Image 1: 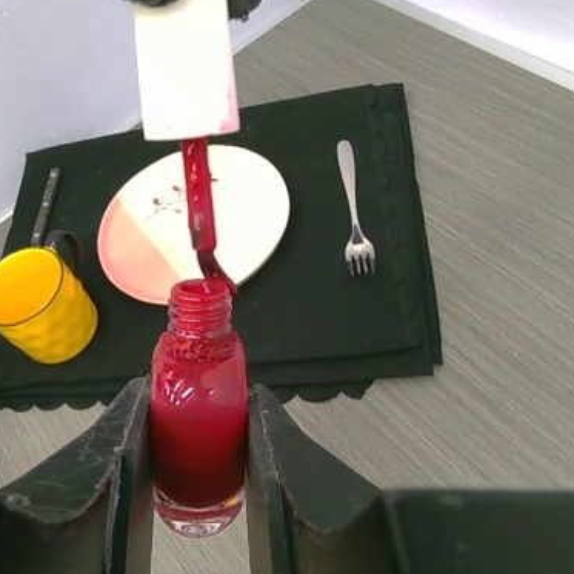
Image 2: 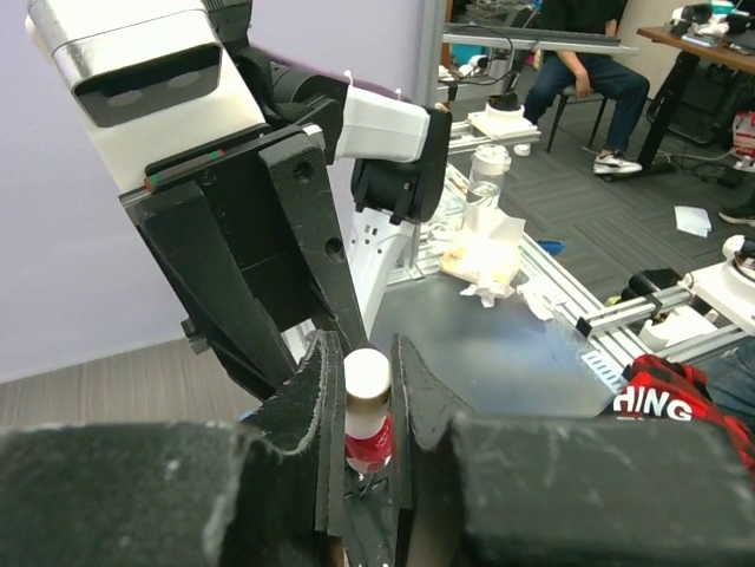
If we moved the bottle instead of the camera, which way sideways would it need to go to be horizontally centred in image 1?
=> Right
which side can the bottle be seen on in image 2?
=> Right
